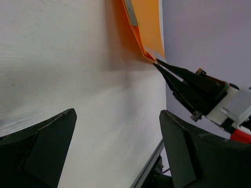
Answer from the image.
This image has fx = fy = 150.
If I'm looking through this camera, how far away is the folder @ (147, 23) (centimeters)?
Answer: 41.1cm or so.
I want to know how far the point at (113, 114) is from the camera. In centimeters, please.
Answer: Roughly 30.6cm from the viewpoint.
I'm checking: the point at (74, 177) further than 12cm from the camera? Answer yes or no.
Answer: yes
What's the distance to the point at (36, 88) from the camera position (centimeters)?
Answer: Close to 17.2cm.
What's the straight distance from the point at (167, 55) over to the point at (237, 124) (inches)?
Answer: It's about 19.8in.
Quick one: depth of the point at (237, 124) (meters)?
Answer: Roughly 0.195m.
